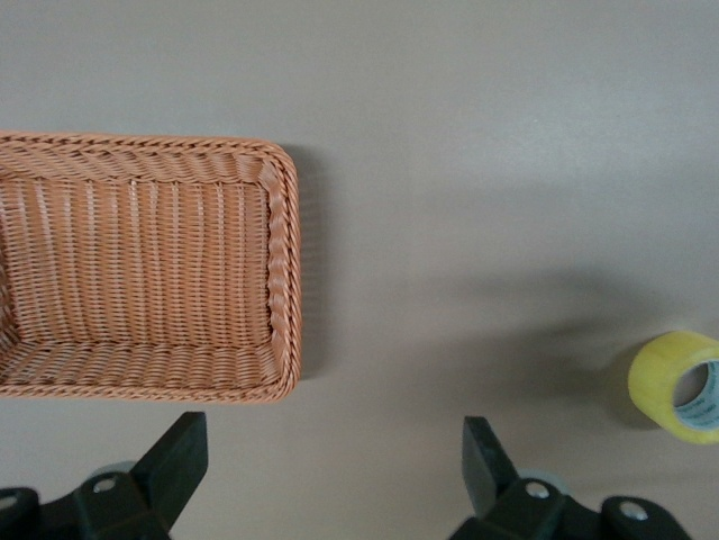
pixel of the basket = (x=282, y=282)
